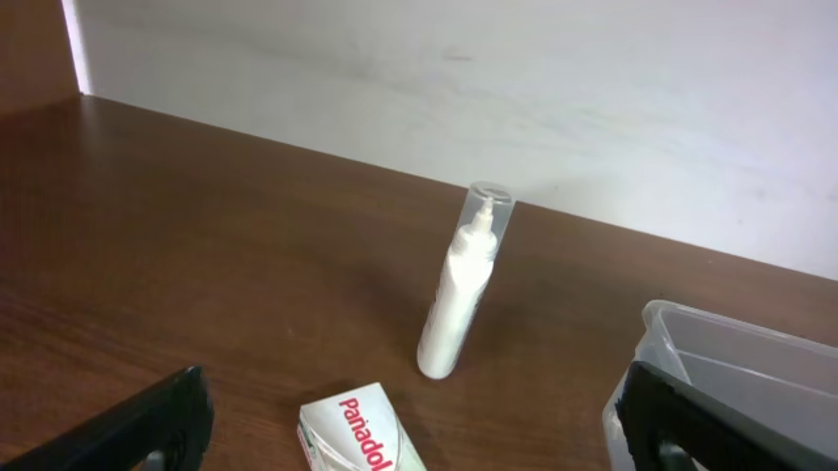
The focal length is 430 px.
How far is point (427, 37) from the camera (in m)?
0.545
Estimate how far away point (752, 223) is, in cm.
60.7
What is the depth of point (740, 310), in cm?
49.6
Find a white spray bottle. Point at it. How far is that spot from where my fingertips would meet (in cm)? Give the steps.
Where the fingertips would meet: at (416, 386), depth ≈ 9.5 cm
White spray bottle: at (490, 203), depth ≈ 25.6 cm
Forward = object depth - fingertip depth = 25.6 - 9.5 = 16.1 cm
Right of the fingertips ≈ 4.2 cm
Down from the fingertips ≈ -5.3 cm
Distance = √(forward² + right² + down²) = √(16.1² + 4.2² + (-5.3)²) = 17.5 cm
